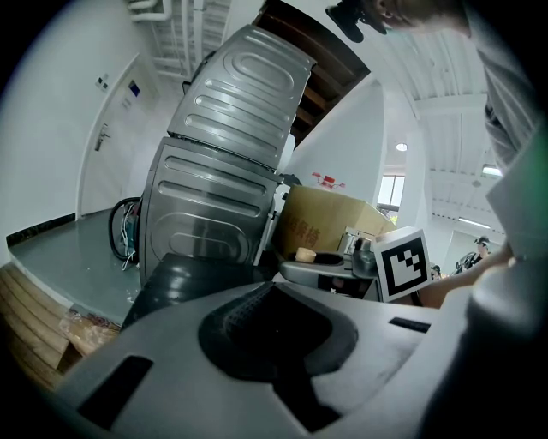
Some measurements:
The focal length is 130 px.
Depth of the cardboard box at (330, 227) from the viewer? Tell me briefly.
53.3 cm.

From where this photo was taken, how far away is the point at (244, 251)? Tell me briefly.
Close to 57.0 cm.

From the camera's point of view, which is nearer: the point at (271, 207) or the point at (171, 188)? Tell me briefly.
It looks like the point at (171, 188) is nearer.

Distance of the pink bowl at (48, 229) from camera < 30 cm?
I can't tell, because I don't see any pink bowl.

